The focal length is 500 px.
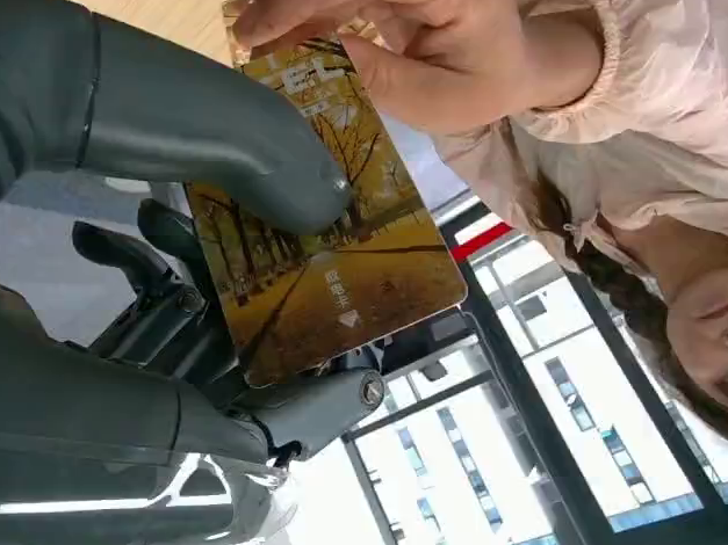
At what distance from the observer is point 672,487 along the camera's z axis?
9.424 ft

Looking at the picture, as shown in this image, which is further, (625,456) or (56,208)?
(625,456)

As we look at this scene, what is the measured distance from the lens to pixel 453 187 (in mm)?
3068

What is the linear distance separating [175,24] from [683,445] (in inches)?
130.88

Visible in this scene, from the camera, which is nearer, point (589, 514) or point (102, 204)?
point (102, 204)

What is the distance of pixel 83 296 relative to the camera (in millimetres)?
2334

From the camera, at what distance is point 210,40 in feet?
1.46

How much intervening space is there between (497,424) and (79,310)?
2683 mm

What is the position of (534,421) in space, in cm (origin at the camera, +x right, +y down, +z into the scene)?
(103.1, 90.7, 309.9)

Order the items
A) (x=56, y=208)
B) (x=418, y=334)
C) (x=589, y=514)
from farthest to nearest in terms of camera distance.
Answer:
(x=589, y=514) > (x=56, y=208) > (x=418, y=334)

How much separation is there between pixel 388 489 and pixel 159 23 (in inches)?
147.06

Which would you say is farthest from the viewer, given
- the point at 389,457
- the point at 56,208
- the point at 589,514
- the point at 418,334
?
the point at 389,457

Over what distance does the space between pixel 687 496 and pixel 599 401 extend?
2.083 ft

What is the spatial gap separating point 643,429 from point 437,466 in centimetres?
133.0

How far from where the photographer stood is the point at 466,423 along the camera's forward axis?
11.605 ft

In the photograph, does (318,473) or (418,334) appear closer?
(418,334)

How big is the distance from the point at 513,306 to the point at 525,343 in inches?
10.17

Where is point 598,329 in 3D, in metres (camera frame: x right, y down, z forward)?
(1.409, 0.347, 3.102)

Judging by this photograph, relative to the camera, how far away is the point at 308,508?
10.067 ft

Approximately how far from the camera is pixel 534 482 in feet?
10.79

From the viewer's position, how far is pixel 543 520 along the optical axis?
3.23 meters

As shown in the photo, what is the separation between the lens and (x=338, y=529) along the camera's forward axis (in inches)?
126.64

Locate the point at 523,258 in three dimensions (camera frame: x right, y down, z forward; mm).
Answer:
(1071, -98, 3471)
